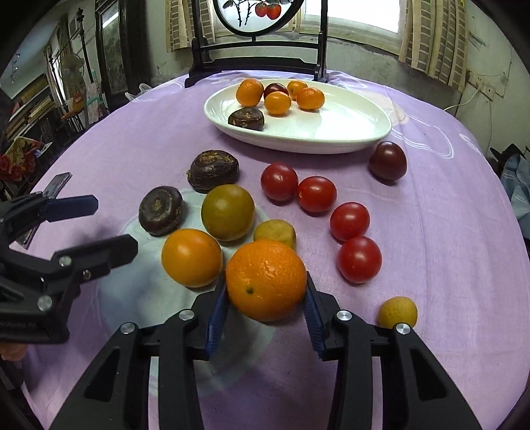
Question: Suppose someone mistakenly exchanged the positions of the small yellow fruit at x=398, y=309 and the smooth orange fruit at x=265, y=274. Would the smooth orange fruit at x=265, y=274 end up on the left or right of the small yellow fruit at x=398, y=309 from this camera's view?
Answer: Right

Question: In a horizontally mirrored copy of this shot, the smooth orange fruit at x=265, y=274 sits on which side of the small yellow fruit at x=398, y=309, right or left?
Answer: Right

